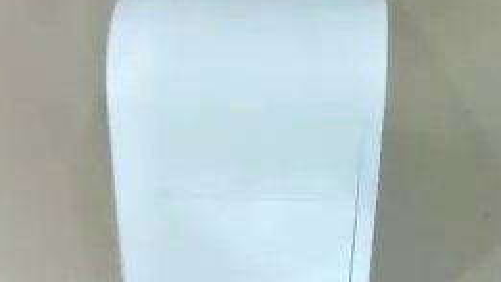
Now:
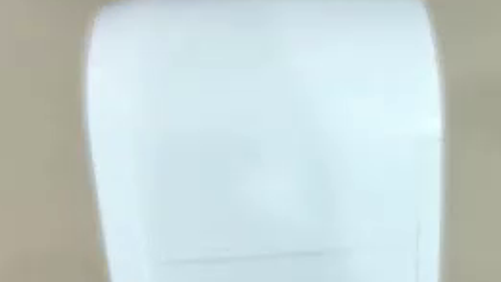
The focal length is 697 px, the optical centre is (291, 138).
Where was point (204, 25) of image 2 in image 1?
moved
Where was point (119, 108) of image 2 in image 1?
moved
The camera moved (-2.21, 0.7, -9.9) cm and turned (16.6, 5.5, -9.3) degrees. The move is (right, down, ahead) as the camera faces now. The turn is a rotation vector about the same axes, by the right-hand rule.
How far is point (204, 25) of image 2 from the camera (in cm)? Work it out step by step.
Match in image 1: it moved, so can't triangulate
Depth by eye ~ 9.3 cm
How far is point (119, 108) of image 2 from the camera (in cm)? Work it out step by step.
Match in image 1: it moved, so can't triangulate
Depth by eye ~ 9.3 cm
